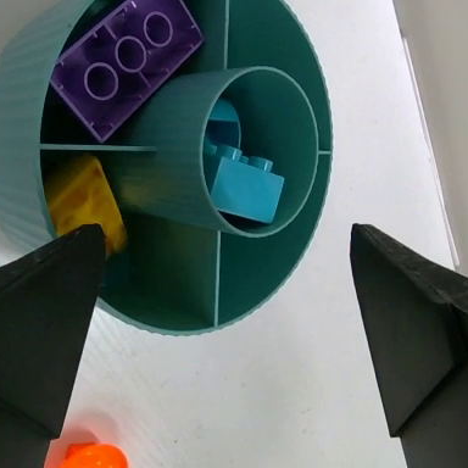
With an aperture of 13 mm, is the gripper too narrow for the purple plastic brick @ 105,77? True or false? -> true
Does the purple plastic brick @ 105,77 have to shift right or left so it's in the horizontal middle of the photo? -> right
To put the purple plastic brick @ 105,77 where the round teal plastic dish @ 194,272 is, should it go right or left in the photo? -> right
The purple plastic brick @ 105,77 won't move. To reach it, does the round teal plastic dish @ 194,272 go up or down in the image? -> up
